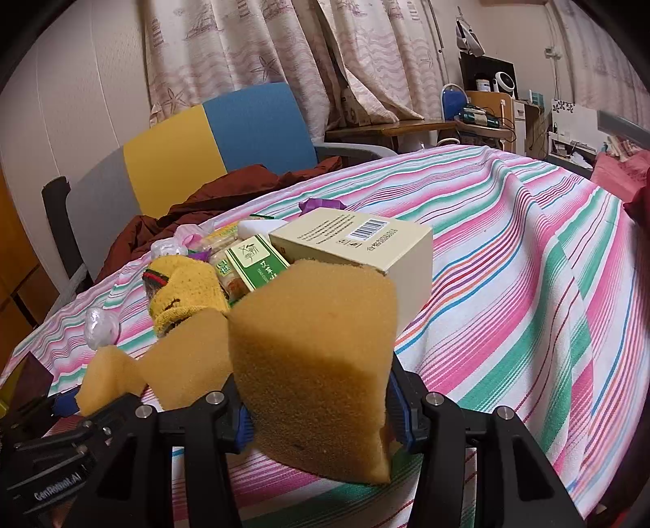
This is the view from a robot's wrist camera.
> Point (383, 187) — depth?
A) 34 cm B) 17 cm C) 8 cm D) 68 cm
A
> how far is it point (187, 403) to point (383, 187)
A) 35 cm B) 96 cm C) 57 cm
A
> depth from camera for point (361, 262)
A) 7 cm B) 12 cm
B
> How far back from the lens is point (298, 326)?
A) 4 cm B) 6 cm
B
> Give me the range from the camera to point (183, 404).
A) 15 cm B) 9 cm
B
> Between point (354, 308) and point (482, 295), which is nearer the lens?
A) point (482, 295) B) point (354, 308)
B
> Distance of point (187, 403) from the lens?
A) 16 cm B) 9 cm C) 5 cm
B
